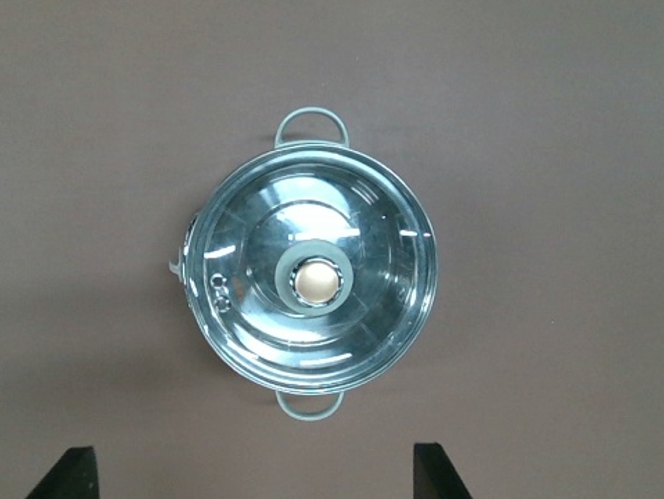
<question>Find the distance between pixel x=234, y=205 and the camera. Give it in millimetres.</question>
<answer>That's 525 millimetres.</answer>
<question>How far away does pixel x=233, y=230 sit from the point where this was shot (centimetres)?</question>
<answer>I'd say 53.2 centimetres.</answer>
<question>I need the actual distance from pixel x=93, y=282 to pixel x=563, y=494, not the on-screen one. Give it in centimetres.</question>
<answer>It comes to 64.8 centimetres.</answer>
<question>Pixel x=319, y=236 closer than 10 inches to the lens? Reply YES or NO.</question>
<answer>NO.</answer>
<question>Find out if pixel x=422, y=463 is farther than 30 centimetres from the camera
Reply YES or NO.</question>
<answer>NO.</answer>
